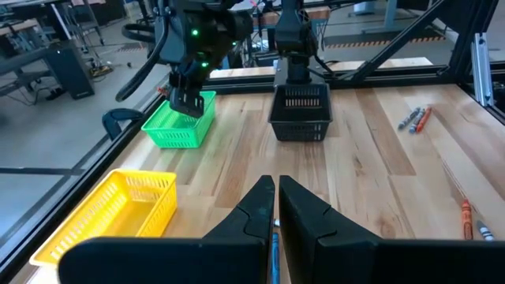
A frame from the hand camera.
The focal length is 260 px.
In the camera image, which side of the orange crayon at (465, 206) is the gripper on: left or right?
A) right
B) left
Answer:
B
to line up with the grey crayon at (486, 233), should the gripper go left or right?
A) right
B) left
Answer:
A
Will moving the gripper forward by 34 centimeters overshoot the grey crayon at (486, 233) at the fingertips?
A) No
B) Yes
Answer:
B
